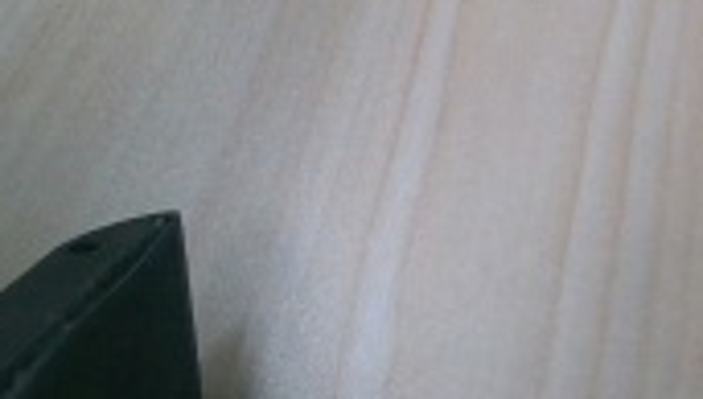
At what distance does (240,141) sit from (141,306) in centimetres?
4.4

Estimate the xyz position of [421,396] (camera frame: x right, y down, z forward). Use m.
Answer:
(0.008, 0.023, 0.104)

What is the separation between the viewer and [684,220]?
11.1 cm

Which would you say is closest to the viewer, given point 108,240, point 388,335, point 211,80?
point 108,240

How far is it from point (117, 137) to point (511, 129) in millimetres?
53

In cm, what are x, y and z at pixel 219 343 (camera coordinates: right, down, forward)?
(-1.5, 1.7, 11.0)

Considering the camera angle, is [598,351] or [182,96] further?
[182,96]

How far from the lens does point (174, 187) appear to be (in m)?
0.121

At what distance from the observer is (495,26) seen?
12.9cm

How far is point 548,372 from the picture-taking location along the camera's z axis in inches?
4.07

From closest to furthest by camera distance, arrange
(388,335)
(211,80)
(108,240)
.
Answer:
(108,240)
(388,335)
(211,80)

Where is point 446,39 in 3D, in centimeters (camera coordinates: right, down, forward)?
(1.4, -2.3, 12.9)

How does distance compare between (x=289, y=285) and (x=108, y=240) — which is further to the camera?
(x=289, y=285)

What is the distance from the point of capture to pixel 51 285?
7.8 cm

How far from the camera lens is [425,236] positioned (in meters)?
0.114

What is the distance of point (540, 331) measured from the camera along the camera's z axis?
0.348 ft

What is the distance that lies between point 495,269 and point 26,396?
6.0 centimetres

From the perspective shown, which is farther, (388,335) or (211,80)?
(211,80)

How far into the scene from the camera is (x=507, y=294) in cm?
10.9

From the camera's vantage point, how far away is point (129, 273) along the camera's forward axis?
0.266 feet
